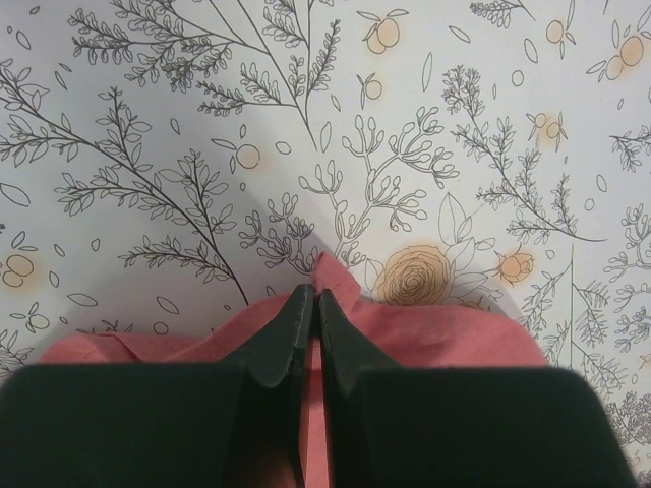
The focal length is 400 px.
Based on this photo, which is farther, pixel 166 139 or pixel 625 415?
pixel 625 415

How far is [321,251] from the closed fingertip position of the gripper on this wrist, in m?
0.029

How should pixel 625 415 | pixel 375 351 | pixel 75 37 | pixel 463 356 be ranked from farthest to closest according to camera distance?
pixel 625 415 → pixel 463 356 → pixel 75 37 → pixel 375 351

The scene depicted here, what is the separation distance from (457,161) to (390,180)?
3.2cm

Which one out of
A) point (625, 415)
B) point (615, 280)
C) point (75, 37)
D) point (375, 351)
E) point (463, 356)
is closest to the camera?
point (375, 351)

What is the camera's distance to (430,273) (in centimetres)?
19.0

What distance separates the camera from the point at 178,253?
15.9 cm

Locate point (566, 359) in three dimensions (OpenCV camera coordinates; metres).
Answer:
(0.148, 0.067, 0.235)

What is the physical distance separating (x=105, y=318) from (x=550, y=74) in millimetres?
212

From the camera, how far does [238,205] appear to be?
0.517ft

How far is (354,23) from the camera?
14.3 centimetres

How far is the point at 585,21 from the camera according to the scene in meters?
0.163

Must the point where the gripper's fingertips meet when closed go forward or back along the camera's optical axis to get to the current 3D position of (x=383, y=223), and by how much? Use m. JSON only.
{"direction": "forward", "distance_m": 0.026}

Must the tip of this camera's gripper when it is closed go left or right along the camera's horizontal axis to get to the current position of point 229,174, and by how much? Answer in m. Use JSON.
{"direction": "left", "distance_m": 0.032}

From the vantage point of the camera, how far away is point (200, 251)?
0.161m

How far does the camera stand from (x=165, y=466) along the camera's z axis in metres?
0.029

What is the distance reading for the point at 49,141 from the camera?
0.135 meters

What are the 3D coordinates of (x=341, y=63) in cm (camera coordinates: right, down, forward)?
(0.9, -6.8, 14.7)

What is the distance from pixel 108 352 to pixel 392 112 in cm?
14.7

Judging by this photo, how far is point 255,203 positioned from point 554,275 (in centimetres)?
16.1

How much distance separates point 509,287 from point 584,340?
0.242 feet

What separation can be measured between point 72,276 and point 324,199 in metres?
0.103

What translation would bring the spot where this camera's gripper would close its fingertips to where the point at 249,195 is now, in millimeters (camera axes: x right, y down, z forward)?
(-25, -38, 8)

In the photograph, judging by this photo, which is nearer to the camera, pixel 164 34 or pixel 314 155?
pixel 164 34

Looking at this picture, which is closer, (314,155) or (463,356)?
(314,155)

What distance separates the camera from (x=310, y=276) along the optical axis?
0.577 feet

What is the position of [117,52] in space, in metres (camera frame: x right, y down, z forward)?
(-0.066, -0.064, 0.130)
